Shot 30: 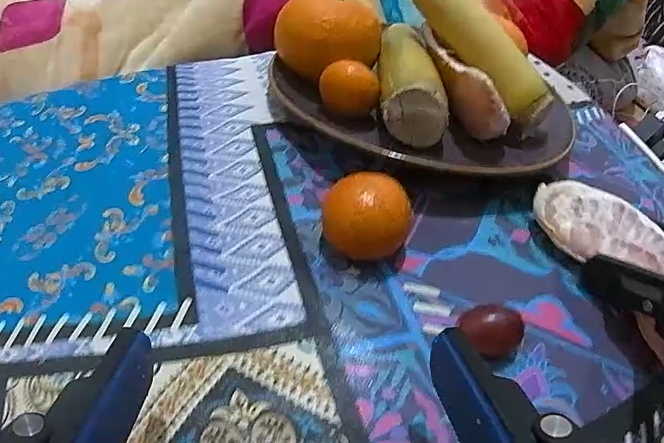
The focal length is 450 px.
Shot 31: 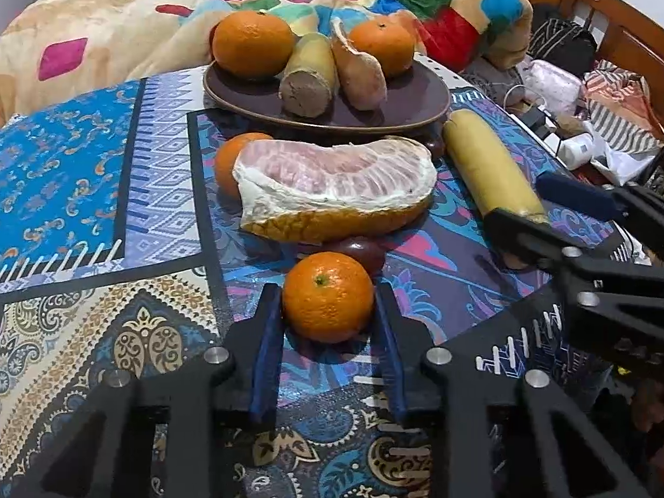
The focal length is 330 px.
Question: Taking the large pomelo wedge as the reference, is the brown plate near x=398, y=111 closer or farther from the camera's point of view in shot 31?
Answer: farther

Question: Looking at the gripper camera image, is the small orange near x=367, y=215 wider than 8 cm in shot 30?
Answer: no

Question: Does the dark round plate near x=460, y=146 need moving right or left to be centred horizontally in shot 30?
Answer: left

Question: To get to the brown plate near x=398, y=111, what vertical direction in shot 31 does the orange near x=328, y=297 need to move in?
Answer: up

